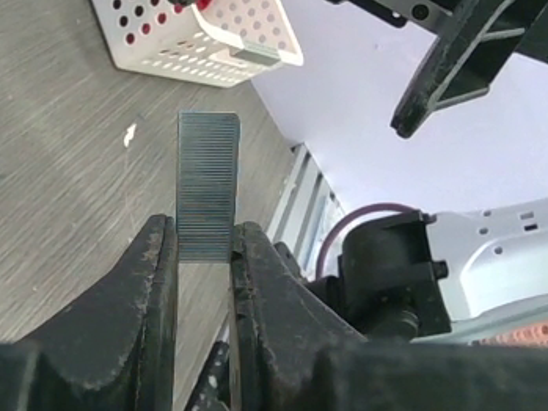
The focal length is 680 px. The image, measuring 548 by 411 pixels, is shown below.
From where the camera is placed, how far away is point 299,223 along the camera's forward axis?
0.72m

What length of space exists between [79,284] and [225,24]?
0.37 metres

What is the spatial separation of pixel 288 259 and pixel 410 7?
1.364ft

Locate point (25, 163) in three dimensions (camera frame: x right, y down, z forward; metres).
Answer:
(-0.145, -0.024, 0.382)

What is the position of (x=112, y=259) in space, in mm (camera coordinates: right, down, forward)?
(-102, 34, 423)

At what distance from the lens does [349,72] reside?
2.469 ft

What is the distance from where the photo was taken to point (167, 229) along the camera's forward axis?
13.4 cm

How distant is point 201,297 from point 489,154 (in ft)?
1.38

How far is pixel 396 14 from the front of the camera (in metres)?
0.25

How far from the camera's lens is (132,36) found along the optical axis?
495 mm

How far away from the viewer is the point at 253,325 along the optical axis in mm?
88

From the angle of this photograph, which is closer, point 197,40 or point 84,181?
point 84,181

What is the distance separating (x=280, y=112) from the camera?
788mm

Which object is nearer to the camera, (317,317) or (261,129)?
(317,317)

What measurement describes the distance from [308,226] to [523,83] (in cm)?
27.0

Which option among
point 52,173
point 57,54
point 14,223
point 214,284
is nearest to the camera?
point 14,223

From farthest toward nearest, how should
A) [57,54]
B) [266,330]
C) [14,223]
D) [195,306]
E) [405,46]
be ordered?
[405,46] → [195,306] → [57,54] → [14,223] → [266,330]

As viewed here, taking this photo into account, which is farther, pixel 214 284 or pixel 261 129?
pixel 261 129

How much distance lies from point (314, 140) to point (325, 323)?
721 mm

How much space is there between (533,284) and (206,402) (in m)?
0.23

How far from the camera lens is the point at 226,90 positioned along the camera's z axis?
0.69 m

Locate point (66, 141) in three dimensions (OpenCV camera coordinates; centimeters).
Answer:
(-13.4, -4.1, 42.3)

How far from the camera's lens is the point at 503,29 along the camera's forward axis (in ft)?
0.70
